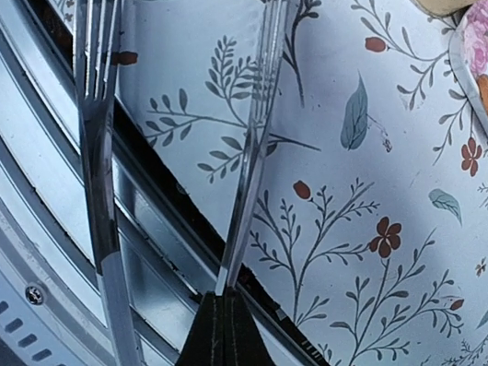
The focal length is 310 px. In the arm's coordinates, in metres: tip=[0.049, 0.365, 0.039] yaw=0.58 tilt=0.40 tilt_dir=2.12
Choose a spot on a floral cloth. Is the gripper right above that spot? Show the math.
Floral cloth: pixel (380, 246)
Going straight down, the gripper lands at: (221, 269)
Gap right in the image: about 0.072 m
Gap up in the image: about 0.003 m
Image right, in the arm's axes = (cos(yaw), sin(yaw)) = (cos(0.58), sin(0.58)) = (0.836, 0.548)
Image up, in the arm's axes = (-sin(yaw), cos(yaw)) = (-0.548, 0.836)
Move = gap right * image right + gap up * image up = 0.072 * (0.836, 0.548) + 0.003 * (-0.548, 0.836) = (0.059, 0.042) m
New position = tip + move = (0.049, 0.365) + (0.059, 0.042) = (0.108, 0.407) m
Distance to move = sqrt(0.059^2 + 0.042^2) = 0.072 m
Lined up (within 0.02 m)? 0.072 >= 0.02, so no
